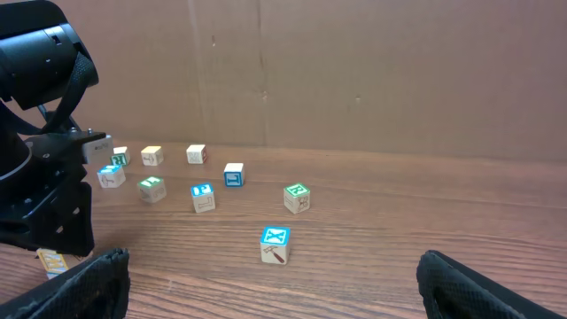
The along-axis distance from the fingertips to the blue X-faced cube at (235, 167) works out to 36.9 cm.
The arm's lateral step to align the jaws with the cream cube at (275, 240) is 0.8 cm left.
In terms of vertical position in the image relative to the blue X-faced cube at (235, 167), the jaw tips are further down.
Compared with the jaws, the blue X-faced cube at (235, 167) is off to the left.
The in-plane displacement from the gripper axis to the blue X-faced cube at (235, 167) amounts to 8.1 cm left and 14.8 cm down.
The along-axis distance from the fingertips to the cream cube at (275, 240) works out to 18.5 cm.
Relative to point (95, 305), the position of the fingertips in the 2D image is higher.
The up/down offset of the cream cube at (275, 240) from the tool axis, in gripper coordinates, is 14.8 cm down.
